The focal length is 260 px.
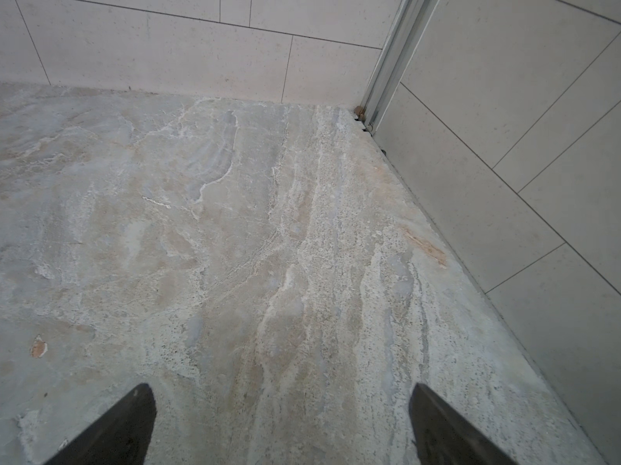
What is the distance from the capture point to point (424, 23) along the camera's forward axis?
38.6 centimetres

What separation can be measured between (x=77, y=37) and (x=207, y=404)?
1.299ft

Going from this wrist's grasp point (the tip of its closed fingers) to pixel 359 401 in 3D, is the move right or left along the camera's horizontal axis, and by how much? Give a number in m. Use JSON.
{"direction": "right", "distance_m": 0.043}

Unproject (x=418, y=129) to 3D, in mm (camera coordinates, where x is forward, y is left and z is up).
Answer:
(398, -148, 133)

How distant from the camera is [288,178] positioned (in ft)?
0.981

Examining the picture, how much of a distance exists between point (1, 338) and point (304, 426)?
0.186 metres

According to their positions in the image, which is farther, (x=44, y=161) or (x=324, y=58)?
(x=324, y=58)

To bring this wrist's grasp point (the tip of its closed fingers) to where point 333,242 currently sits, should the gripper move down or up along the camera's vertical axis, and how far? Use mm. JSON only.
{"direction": "up", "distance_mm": 46}

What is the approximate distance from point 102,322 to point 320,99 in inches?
16.53

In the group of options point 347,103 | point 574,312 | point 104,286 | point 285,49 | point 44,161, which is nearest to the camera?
point 104,286

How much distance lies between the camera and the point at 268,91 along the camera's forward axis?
0.409 meters

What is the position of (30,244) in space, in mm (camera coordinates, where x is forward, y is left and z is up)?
(166, 206, -7)

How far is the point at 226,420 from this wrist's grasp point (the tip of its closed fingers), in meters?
0.077

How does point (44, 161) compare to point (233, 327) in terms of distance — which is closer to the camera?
point (233, 327)

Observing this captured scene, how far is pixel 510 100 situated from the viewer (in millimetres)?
298

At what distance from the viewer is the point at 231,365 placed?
0.161 metres

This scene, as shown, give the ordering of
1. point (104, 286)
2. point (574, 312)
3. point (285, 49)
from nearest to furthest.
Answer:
point (104, 286) → point (574, 312) → point (285, 49)

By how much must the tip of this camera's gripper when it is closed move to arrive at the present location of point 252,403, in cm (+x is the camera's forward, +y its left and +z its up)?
(5.9, 2.4, -4.2)

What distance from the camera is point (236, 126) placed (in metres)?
0.341

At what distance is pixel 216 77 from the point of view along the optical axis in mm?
369

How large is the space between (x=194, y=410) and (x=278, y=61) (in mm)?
412

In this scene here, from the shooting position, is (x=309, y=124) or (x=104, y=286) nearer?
(x=104, y=286)

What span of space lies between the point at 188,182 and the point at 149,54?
7.75 inches

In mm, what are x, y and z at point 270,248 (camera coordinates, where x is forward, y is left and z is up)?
(229, 37, -14)

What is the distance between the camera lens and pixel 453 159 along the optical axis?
0.354 m

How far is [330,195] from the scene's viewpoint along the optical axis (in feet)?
0.984

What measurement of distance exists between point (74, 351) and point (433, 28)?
1.618ft
